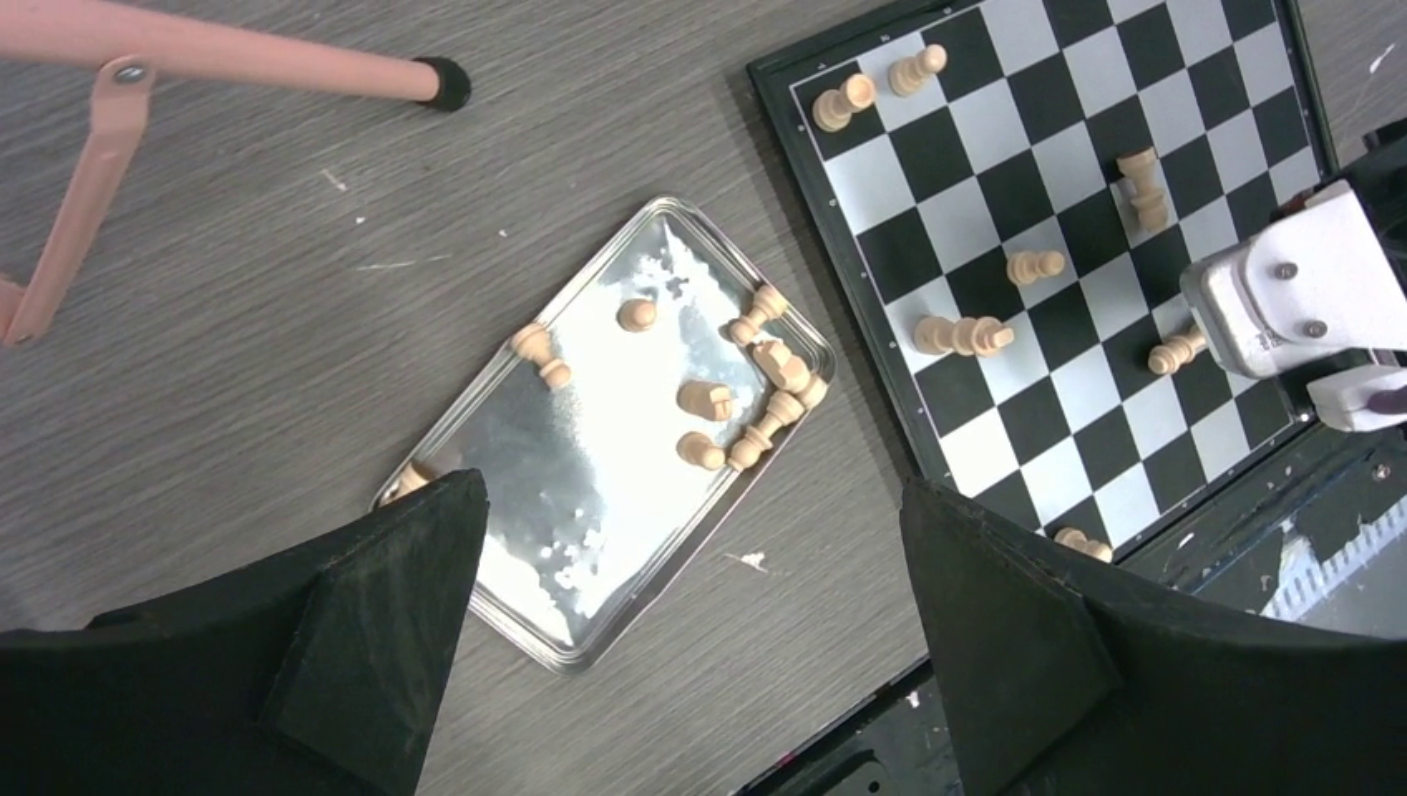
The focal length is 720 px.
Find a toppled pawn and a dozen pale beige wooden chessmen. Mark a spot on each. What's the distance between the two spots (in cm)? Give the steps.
Toppled pawn: at (530, 344), depth ≈ 29.5 cm
Dozen pale beige wooden chessmen: at (842, 100), depth ≈ 29.6 cm
Offset in the image plane ≈ 16.4 cm
Depth offset = 29.6 - 29.5 = 0.1 cm
Straight-line distance = √(offset in the image plane² + depth offset²) = √(16.4² + 0.1²) = 16.4 cm
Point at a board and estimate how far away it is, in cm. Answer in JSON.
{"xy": [964, 174], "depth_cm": 34.1}
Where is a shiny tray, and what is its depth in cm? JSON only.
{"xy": [603, 509], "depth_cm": 32.5}
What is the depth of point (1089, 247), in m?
0.364
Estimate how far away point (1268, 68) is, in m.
0.389
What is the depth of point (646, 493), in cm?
33.0
